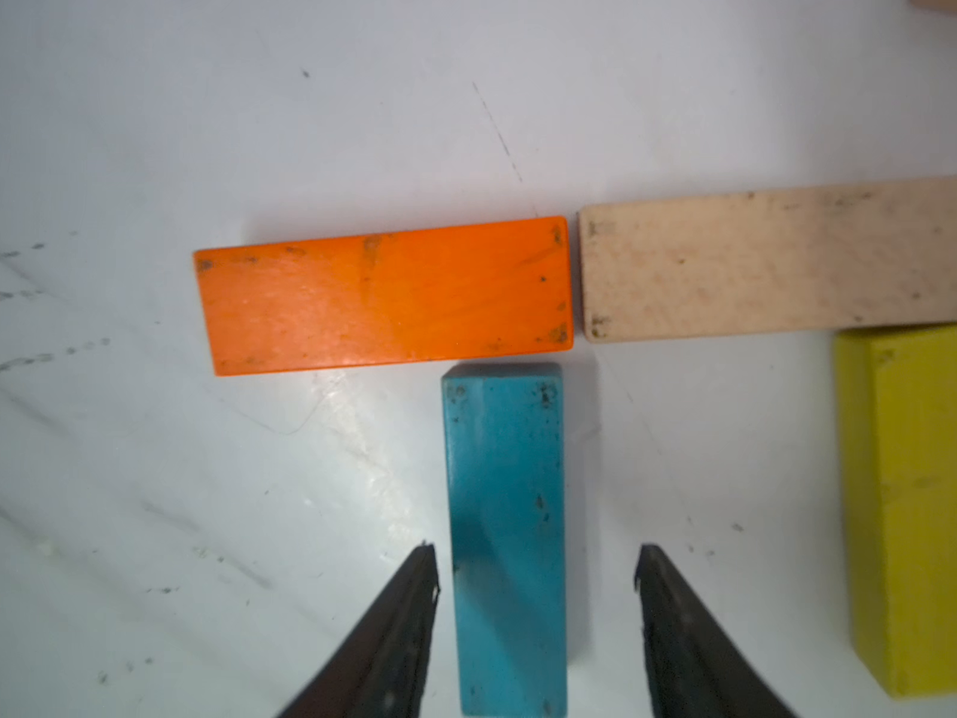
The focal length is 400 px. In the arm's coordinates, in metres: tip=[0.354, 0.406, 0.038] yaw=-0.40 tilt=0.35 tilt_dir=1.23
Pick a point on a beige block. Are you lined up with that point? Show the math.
Beige block: pixel (786, 256)
Going straight down, the gripper lands at: (536, 565)
Error right in the image ≈ 0.052 m
Error up in the image ≈ 0.069 m
Image right, in the arm's axes = (cos(yaw), sin(yaw)) = (cos(-0.40), sin(-0.40)) = (0.921, -0.389)
Image up, in the arm's axes = (-sin(yaw), cos(yaw)) = (0.389, 0.921)
Move = error right × image right + error up × image up = 0.052 × (0.921, -0.389) + 0.069 × (0.389, 0.921) = (0.075, 0.043) m
Target = tip + move = (0.354, 0.406) + (0.075, 0.043) = (0.429, 0.449) m
Length of the move = √(0.075² + 0.043²) = 0.086 m
Lined up (within 0.02 m)? 0.086 ≥ 0.02, so no
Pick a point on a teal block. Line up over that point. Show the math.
Teal block: pixel (507, 497)
Going straight down, the gripper lands at: (536, 565)
Error right in the image ≈ -0.007 m
Error up in the image ≈ 0.017 m
Image right, in the arm's axes = (cos(yaw), sin(yaw)) = (cos(-0.40), sin(-0.40)) = (0.921, -0.389)
Image up, in the arm's axes = (-sin(yaw), cos(yaw)) = (0.389, 0.921)
Move = error right × image right + error up × image up = -0.007 × (0.921, -0.389) + 0.017 × (0.389, 0.921) = (0.000, 0.018) m
Target = tip + move = (0.354, 0.406) + (0.000, 0.018) = (0.354, 0.424) m
Length of the move = √(0.000² + 0.018²) = 0.018 m
Already lined up (within 0.02 m)? 0.018 < 0.02, so yes
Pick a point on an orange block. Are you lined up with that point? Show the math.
Orange block: pixel (386, 296)
Going straight down, the gripper lands at: (536, 565)
Error right in the image ≈ -0.034 m
Error up in the image ≈ 0.060 m
Image right, in the arm's axes = (cos(yaw), sin(yaw)) = (cos(-0.40), sin(-0.40)) = (0.921, -0.389)
Image up, in the arm's axes = (-sin(yaw), cos(yaw)) = (0.389, 0.921)
Move = error right × image right + error up × image up = -0.034 × (0.921, -0.389) + 0.060 × (0.389, 0.921) = (-0.008, 0.068) m
Target = tip + move = (0.354, 0.406) + (-0.008, 0.068) = (0.346, 0.474) m
Length of the move = √((-0.008)² + 0.068²) = 0.068 m
Lined up (within 0.02 m)? 0.068 ≥ 0.02, so no
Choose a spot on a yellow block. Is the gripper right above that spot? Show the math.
Yellow block: pixel (929, 497)
Going straight down, the gripper lands at: (536, 565)
Error right in the image ≈ 0.093 m
Error up in the image ≈ 0.017 m
Image right, in the arm's axes = (cos(yaw), sin(yaw)) = (cos(-0.40), sin(-0.40)) = (0.921, -0.389)
Image up, in the arm's axes = (-sin(yaw), cos(yaw)) = (0.389, 0.921)
Move = error right × image right + error up × image up = 0.093 × (0.921, -0.389) + 0.017 × (0.389, 0.921) = (0.092, -0.021) m
Target = tip + move = (0.354, 0.406) + (0.092, -0.021) = (0.446, 0.385) m
Length of the move = √(0.092² + (-0.021)²) = 0.094 m
Lined up (within 0.02 m)? 0.094 ≥ 0.02, so no
